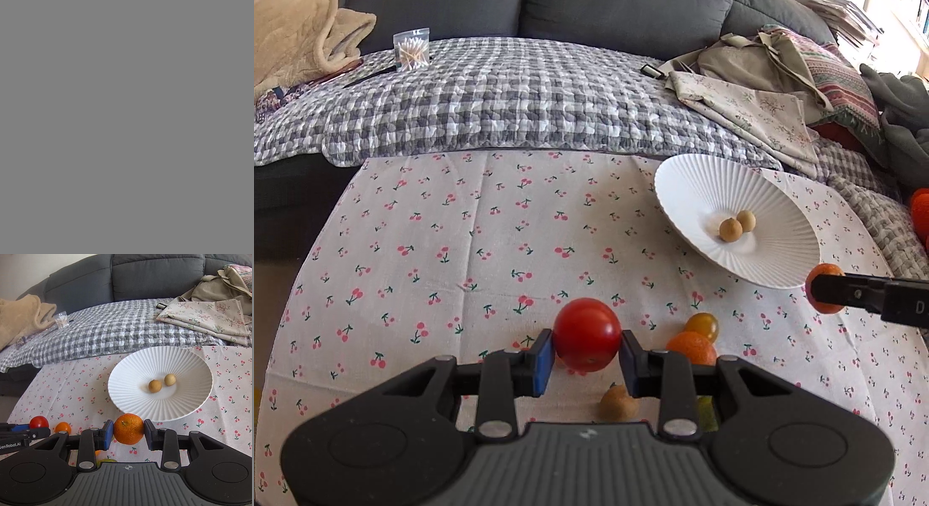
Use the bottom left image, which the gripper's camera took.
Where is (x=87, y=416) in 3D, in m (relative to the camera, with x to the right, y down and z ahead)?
(-0.086, 0.079, 0.306)

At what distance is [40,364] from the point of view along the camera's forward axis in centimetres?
55.3

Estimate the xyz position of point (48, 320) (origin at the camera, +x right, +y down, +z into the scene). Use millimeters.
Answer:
(-583, -450, 912)

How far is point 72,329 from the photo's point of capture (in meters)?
0.561

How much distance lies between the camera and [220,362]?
0.317 metres

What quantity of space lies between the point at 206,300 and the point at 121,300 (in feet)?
1.716

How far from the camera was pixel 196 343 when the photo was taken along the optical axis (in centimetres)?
36.9

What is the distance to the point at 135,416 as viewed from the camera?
136 millimetres

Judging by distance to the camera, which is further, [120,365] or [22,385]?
[22,385]

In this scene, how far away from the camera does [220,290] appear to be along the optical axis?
0.458 meters

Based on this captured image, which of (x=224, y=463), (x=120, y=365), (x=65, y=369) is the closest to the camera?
(x=224, y=463)

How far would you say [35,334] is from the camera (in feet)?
2.727

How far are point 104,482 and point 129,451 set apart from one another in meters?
0.199

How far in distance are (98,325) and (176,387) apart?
1.223 feet

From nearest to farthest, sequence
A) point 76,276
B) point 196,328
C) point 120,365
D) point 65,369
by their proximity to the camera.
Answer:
point 120,365, point 196,328, point 65,369, point 76,276

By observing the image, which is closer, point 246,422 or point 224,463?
point 224,463

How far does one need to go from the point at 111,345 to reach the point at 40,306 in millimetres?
885

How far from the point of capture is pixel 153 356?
1.168ft

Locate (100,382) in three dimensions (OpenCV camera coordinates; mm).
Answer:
(-65, 7, 373)

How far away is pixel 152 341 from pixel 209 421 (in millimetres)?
275

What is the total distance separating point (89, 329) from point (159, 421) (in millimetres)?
429

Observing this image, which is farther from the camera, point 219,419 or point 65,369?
point 65,369

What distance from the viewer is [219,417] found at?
22.4 centimetres
